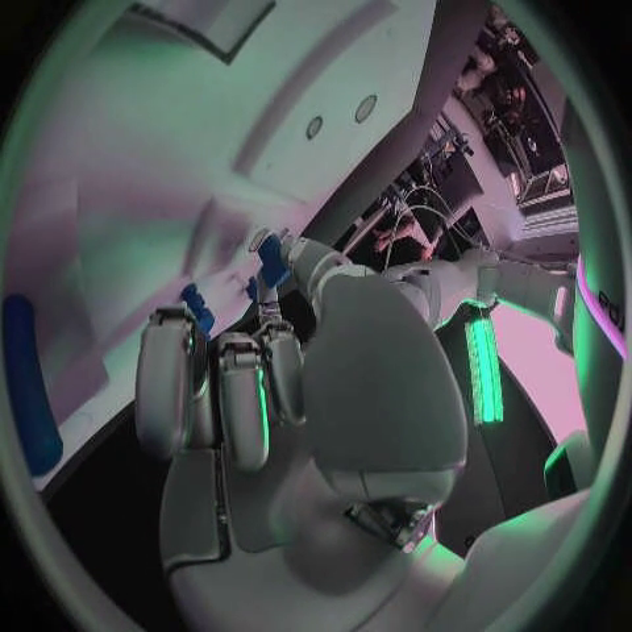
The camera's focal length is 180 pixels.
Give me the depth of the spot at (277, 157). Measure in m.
About 0.08 m from the camera.

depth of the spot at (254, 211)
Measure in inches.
4 in.

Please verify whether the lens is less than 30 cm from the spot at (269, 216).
Yes.

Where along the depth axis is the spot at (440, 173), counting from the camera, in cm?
Around 95 cm.

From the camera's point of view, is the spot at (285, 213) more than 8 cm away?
Yes.

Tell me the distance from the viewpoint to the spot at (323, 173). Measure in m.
I'd estimate 0.14 m.

